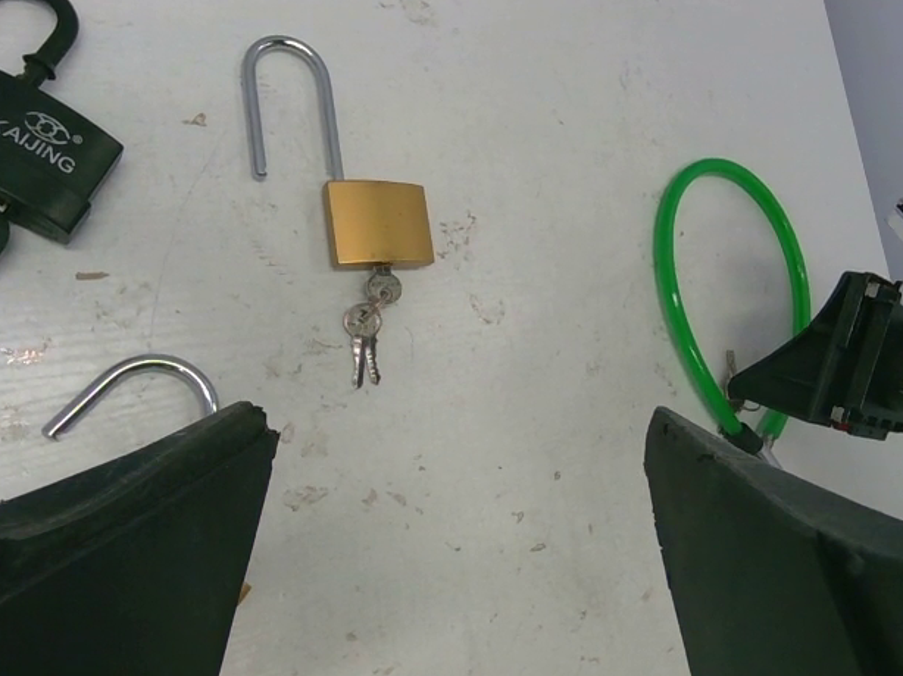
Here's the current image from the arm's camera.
Viewing this photo on a small screen that starts at the top and scrolls down, which of the black padlock seen at (16,152) or the key seen at (362,321) comes into view first? Return JSON.
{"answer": "the black padlock"}
If a line-scan sensor read this frame column by column starting from the left edge, which would it capture first, the black padlock seen at (16,152) or the key seen at (362,321)? Return JSON.
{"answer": "the black padlock"}
For someone facing the camera, would it be right to tell them the black padlock seen at (16,152) is on their right compared to the brass padlock seen at (375,210)? Return JSON.
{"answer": "yes"}
Scrolling through this picture from its lower end, which of the black padlock seen at (16,152) or the key seen at (362,321) do you come across first? Return JSON.
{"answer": "the key"}
